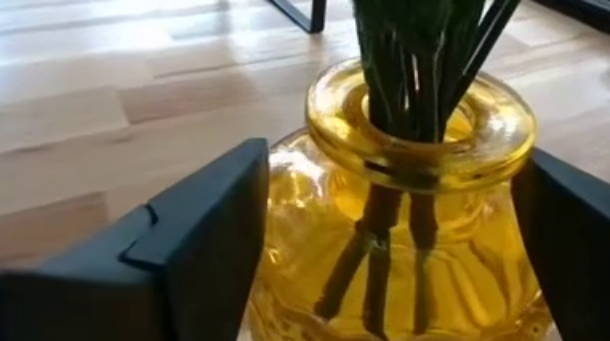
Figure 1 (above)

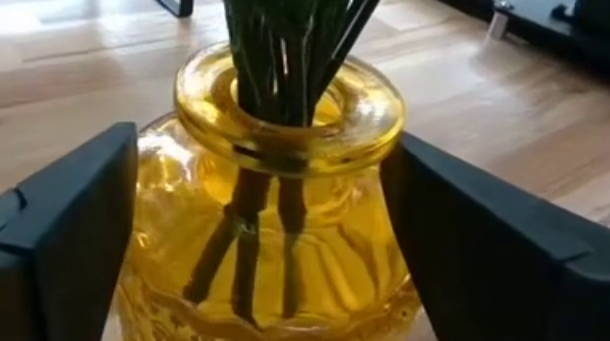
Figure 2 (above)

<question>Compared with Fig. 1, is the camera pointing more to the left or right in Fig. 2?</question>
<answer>Right</answer>
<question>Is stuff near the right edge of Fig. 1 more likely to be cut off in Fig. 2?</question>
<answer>No</answer>
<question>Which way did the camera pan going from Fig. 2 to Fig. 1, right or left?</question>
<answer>Left</answer>
